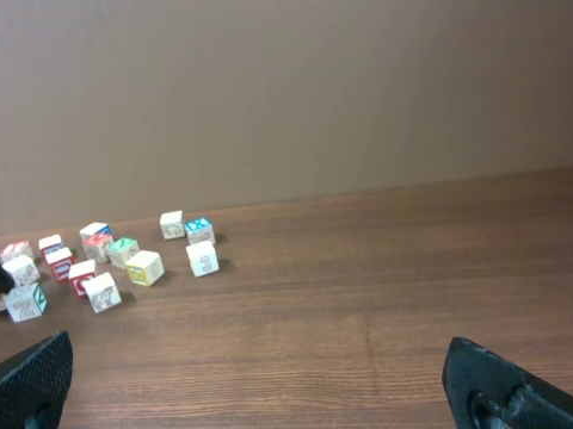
1. Based on the image, is the baseball cube at pixel column 146, row 263 more than 2 cm across?
yes
2. How should the outlined-A cube at pixel column 82, row 273 be displaced, using the camera's left/right, up/down and forward/back directions, so that it sits where the baseball cube at pixel column 146, row 263 is?
7.4 cm to the right; 1.1 cm up; 0.4 cm forward
